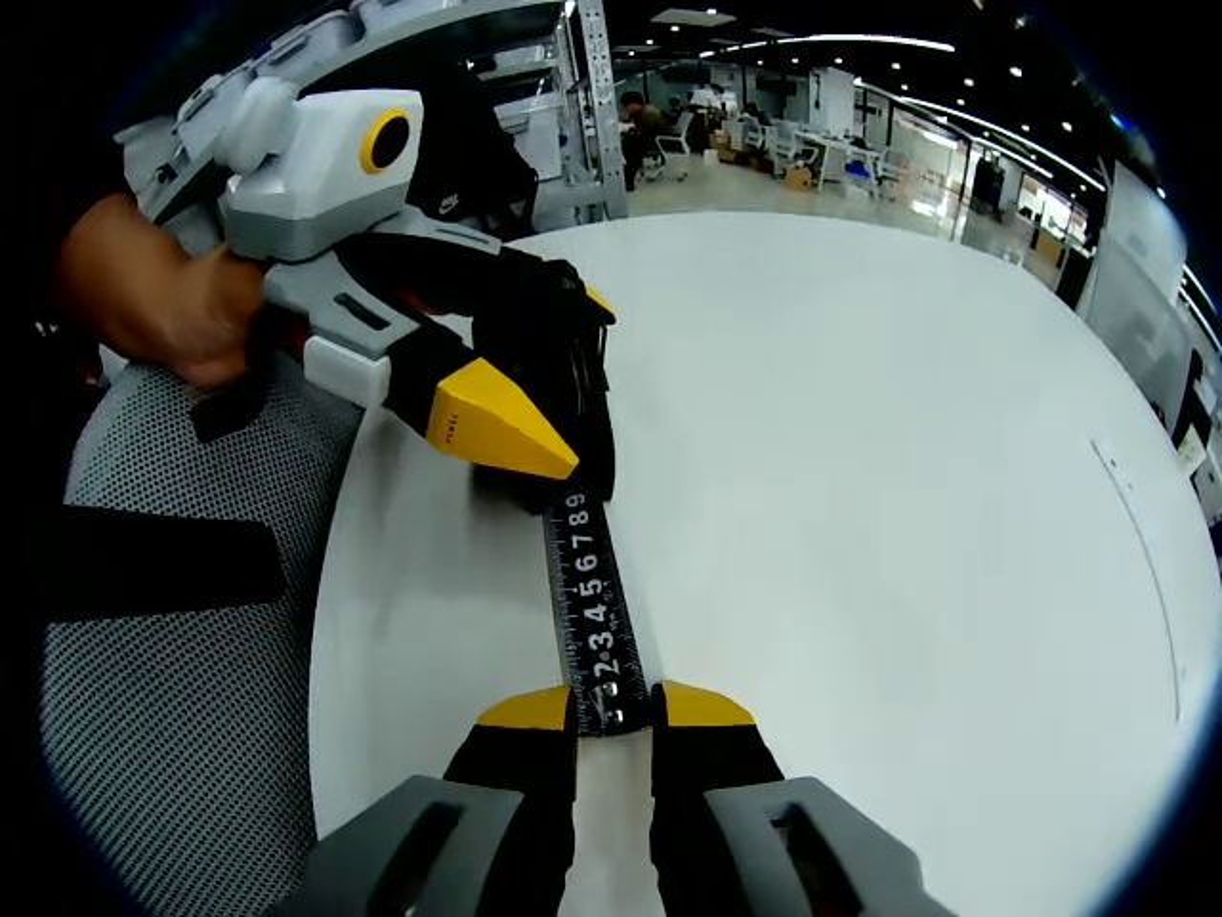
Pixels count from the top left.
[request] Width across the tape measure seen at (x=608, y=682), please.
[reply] 2.2 cm
